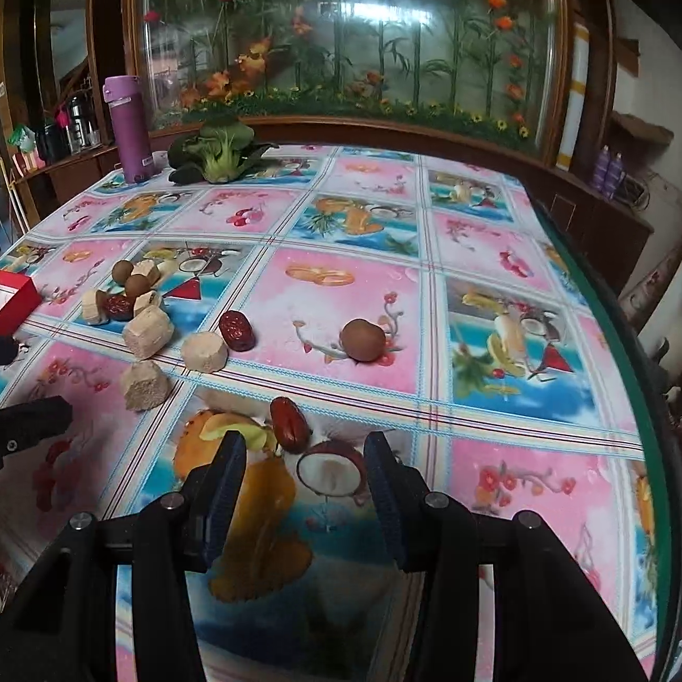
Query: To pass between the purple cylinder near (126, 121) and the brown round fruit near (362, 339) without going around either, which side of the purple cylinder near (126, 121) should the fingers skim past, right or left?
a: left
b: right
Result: b
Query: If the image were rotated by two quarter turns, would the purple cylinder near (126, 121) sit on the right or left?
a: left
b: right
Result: b
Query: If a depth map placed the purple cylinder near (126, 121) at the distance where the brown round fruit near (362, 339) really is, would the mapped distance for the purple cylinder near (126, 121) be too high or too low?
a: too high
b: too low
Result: b
